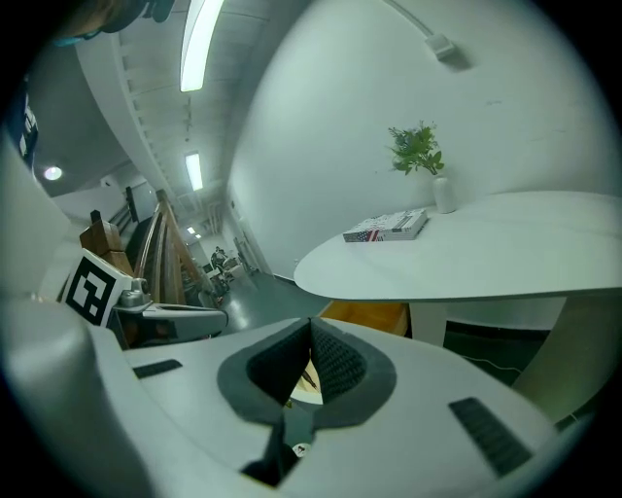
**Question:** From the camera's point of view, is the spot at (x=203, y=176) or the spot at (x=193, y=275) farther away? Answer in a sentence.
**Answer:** The spot at (x=203, y=176) is deeper.

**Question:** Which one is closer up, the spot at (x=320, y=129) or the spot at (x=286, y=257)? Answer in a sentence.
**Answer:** The spot at (x=320, y=129) is closest.

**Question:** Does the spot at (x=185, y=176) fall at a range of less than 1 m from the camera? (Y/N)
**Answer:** N

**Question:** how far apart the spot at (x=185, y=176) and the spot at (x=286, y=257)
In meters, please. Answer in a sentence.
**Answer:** My estimate is 2.44 m.

